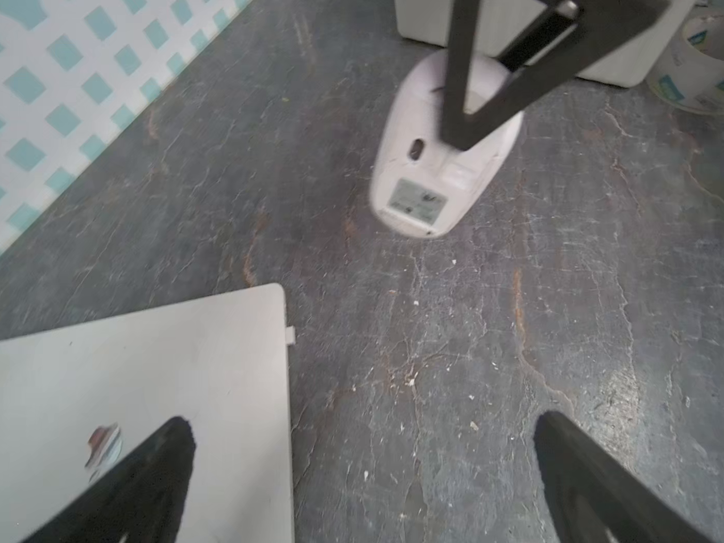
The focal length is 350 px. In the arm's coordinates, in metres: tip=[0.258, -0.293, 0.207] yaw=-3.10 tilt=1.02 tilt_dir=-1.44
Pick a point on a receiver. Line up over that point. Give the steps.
Receiver: at (290, 334)
Going straight down, the gripper lands at: (401, 454)
Gap right in the image ≈ -0.093 m
Gap up in the image ≈ 0.088 m
Image right, in the arm's axes = (cos(yaw), sin(yaw)) = (cos(-3.10), sin(-3.10)) = (-0.999, -0.042)
Image up, in the arm's axes = (-sin(yaw), cos(yaw)) = (0.042, -0.999)
Move = gap right × image right + gap up × image up = -0.093 × (-0.999, -0.042) + 0.088 × (0.042, -0.999) = (0.097, -0.084) m
Goal = tip + move = (0.258, -0.293) + (0.097, -0.084) = (0.355, -0.377) m
Length of the move = √(0.097² + (-0.084)²) = 0.128 m
Already lined up (within 0.02 m)? 0.128 ≥ 0.02, so no
